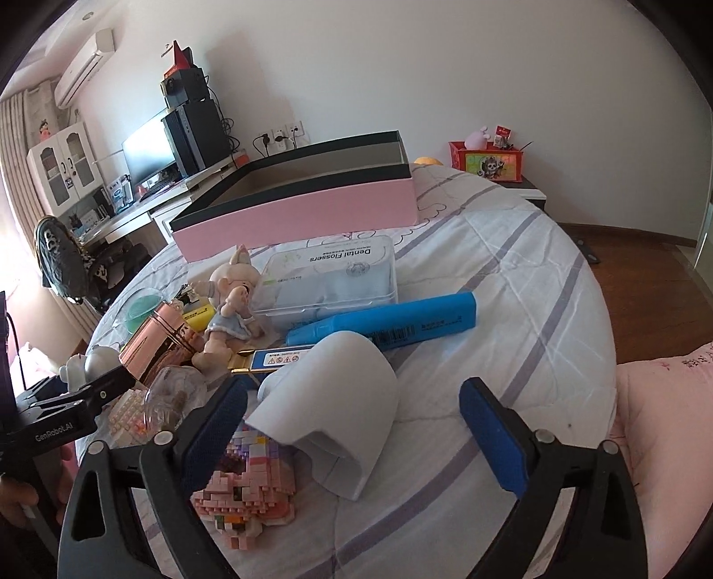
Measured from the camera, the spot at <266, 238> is 27.4 centimeters away.
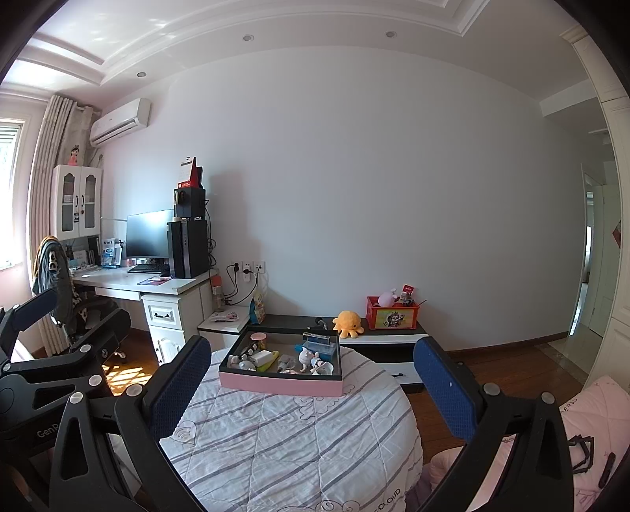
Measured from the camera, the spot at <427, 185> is 155.9 centimeters away.
